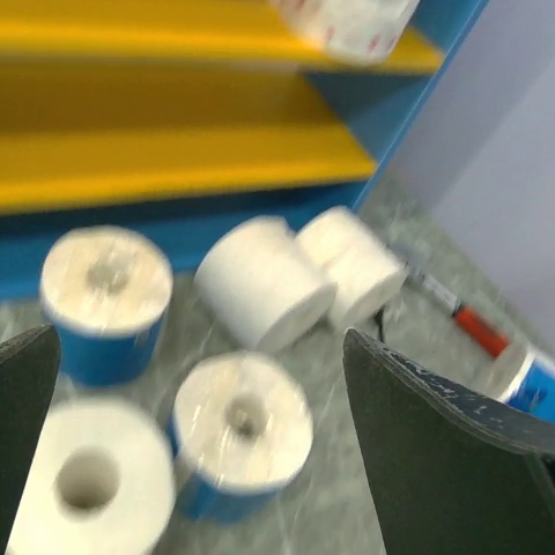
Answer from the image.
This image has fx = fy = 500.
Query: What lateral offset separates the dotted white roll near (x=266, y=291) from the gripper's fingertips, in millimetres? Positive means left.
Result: -48
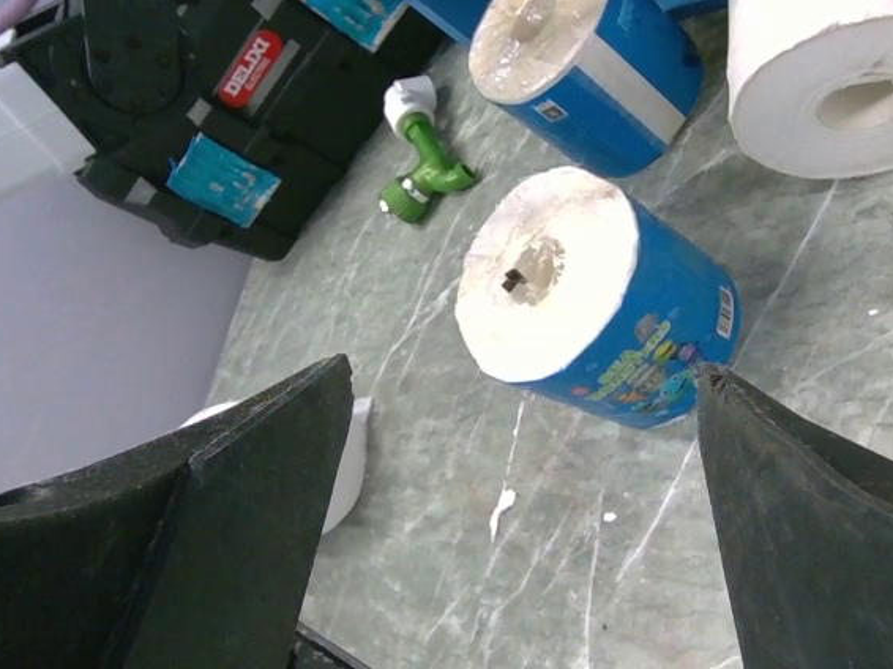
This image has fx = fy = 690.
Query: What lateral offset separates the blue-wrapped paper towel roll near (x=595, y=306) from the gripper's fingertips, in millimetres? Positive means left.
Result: -27
